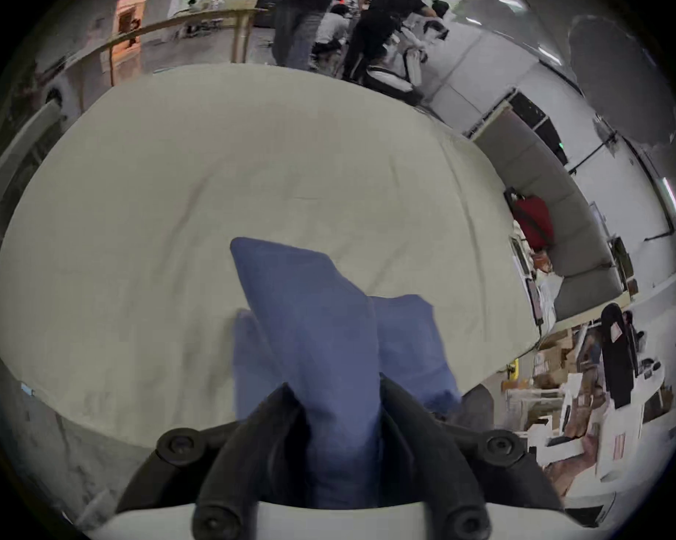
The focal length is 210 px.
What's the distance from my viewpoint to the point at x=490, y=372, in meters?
Around 0.313 m.

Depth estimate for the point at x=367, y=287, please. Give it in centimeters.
Around 28.8 cm.

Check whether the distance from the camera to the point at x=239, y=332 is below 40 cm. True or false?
True.

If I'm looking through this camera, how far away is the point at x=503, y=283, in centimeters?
Around 44.0 cm.

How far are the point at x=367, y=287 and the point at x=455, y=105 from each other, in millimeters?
Around 3259 mm.

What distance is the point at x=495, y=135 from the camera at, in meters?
Around 0.794 m.

